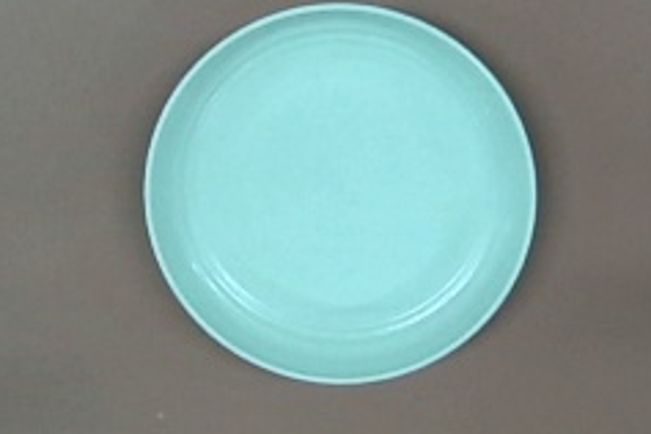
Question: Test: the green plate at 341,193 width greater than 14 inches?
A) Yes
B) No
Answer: B

